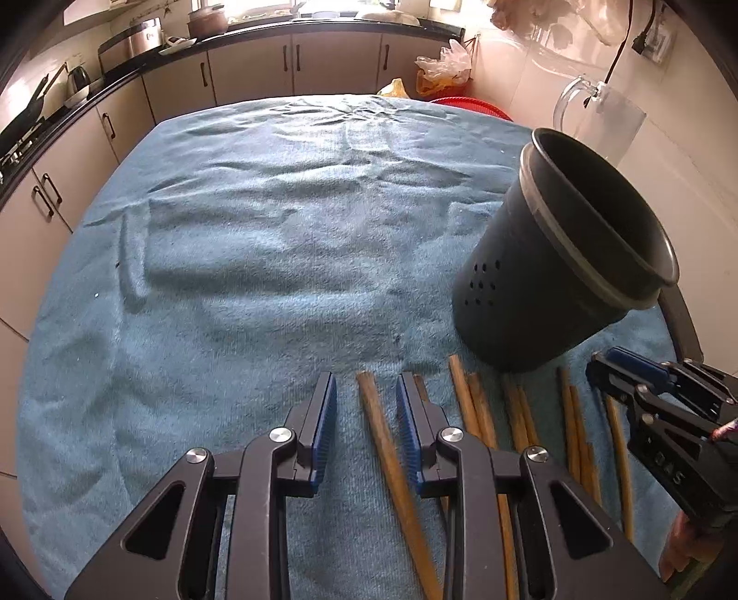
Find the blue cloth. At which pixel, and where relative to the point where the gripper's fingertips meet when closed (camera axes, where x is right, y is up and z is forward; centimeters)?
[254,231], offset (-7.4, 8.5, 4.2)

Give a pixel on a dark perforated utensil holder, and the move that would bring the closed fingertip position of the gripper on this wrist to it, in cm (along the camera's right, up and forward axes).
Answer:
[554, 277], offset (6.5, 4.5, -4.8)

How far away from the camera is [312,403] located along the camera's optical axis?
99 millimetres

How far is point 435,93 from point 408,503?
1.20m

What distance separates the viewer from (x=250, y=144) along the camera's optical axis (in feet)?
0.75

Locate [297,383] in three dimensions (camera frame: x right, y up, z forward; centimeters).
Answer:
(-3.3, -3.6, 12.9)

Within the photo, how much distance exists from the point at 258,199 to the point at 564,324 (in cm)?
20.3

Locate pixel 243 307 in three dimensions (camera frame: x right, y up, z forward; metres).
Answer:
(-0.068, 0.000, 0.145)

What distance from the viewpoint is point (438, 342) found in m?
0.15

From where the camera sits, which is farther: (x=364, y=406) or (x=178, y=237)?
(x=178, y=237)

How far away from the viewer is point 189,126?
0.26 metres

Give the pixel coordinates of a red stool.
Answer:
(471, 106)

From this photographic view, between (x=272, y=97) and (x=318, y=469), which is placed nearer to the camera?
(x=318, y=469)

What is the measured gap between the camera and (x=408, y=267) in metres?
0.17

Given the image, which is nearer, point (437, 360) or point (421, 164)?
point (437, 360)

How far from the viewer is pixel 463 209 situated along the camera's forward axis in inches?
7.99

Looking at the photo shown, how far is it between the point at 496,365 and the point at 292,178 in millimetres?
195

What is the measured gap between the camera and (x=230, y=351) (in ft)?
0.43

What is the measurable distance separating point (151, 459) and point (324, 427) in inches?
4.01

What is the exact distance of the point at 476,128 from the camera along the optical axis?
11.78 inches
